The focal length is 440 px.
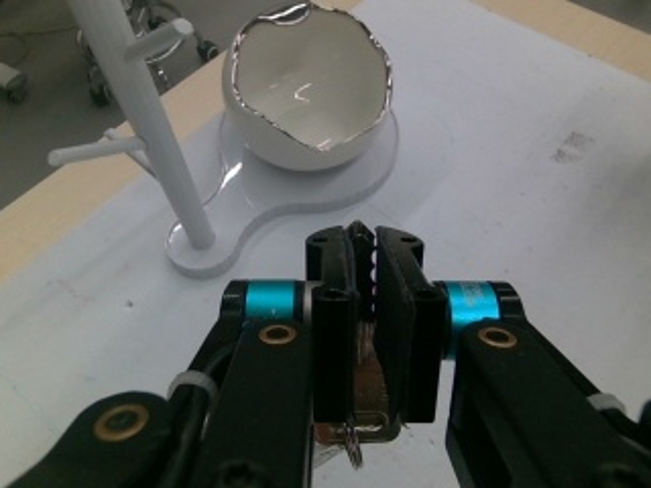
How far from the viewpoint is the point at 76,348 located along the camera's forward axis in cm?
32.0

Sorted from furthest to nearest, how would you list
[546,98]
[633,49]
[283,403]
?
[633,49]
[546,98]
[283,403]

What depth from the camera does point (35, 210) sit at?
396 mm

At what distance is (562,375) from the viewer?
64 millimetres

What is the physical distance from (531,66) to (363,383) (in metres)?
0.494

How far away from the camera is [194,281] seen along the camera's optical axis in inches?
13.74

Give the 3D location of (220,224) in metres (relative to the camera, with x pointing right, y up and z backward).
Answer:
(-0.086, 0.016, -0.360)

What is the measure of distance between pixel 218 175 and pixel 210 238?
7.3cm

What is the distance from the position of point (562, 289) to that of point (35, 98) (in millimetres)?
1528

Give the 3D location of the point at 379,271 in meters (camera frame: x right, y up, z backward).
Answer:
(0.014, -0.007, -0.118)

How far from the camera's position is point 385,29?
510 mm

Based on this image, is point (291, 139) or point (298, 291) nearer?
point (298, 291)

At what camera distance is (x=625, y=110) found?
45.7 centimetres

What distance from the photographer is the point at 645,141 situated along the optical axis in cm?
43.6

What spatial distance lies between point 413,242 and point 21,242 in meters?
0.387

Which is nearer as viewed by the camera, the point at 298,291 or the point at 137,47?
the point at 298,291

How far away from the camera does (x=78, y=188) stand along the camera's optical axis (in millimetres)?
410
